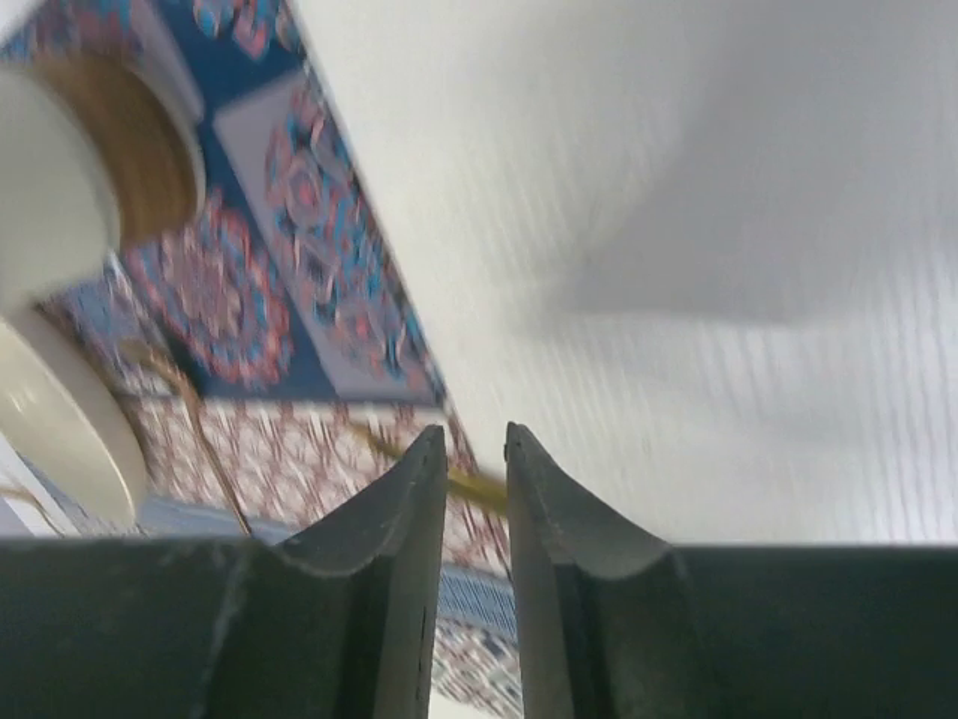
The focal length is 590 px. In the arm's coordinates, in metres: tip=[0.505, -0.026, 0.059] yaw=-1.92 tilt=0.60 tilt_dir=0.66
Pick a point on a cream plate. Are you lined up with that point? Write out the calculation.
Cream plate: at (62, 418)
Where the gripper would land if it went straight down: (545, 358)
Error right in the image ≈ -0.384 m
Error up in the image ≈ -0.172 m
Image right, in the arm's axes = (cos(yaw), sin(yaw)) = (cos(-1.92), sin(-1.92)) = (-0.342, -0.940)
Image up, in the arm's axes = (-sin(yaw), cos(yaw)) = (0.940, -0.342)
Move = error right × image right + error up × image up = -0.384 × (-0.342, -0.940) + (-0.172) × (0.940, -0.342) = (-0.030, 0.420) m
Target = tip + move = (0.505, -0.026) + (-0.030, 0.420) = (0.475, 0.394) m
Distance to move = √((-0.030)² + 0.420²) = 0.421 m
Lined up (within 0.02 m)? 0.421 ≥ 0.02, so no
